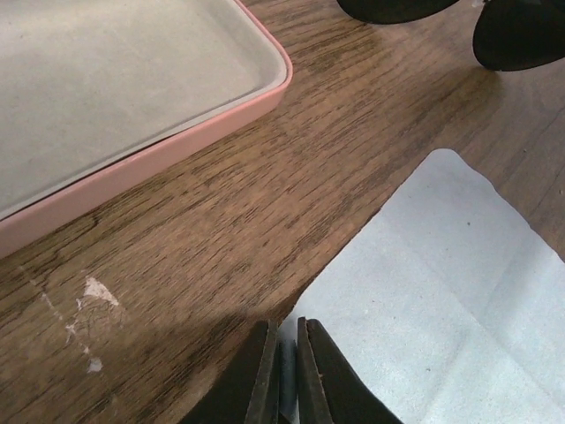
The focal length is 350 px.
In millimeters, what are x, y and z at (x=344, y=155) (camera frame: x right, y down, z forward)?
(23, -24, 137)

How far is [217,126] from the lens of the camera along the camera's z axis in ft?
0.352

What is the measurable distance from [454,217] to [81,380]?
14.0 centimetres

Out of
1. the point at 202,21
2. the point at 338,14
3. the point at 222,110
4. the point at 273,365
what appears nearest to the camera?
the point at 273,365

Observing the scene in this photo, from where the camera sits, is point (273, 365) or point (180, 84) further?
point (180, 84)

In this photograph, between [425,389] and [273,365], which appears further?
[425,389]

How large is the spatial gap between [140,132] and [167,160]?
1.6 centimetres

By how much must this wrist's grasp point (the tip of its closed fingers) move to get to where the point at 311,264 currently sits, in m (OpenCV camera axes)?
(0.008, -0.018, 0.019)

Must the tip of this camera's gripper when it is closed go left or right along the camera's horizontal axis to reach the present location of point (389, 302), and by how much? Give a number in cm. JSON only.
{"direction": "right", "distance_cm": 3.5}

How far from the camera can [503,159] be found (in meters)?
0.171

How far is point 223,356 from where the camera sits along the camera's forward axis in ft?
0.310

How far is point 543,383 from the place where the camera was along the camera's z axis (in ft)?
0.413

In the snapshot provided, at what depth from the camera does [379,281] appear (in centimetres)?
12.0

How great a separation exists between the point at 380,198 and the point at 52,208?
0.351 ft

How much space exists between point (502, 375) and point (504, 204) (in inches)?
2.98

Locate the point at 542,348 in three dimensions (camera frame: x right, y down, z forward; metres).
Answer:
(0.099, 0.052, 0.133)

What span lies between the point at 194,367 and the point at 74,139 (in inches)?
2.91

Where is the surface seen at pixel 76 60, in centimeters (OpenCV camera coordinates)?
(-6.7, -5.0, 11.0)

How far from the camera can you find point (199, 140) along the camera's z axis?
10.7cm

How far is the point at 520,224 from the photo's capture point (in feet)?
0.512

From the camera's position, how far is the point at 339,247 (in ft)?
0.393

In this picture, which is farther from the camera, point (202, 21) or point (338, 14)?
point (338, 14)

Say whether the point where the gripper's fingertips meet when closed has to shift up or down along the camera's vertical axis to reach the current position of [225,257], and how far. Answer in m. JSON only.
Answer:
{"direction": "up", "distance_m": 0.022}

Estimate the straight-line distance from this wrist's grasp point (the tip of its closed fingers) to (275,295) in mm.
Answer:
15

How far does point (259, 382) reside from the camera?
0.202 feet

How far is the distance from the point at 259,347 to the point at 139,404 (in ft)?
0.119

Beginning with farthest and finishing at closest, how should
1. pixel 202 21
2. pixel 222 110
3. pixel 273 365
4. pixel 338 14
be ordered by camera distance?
pixel 338 14 > pixel 202 21 > pixel 222 110 > pixel 273 365
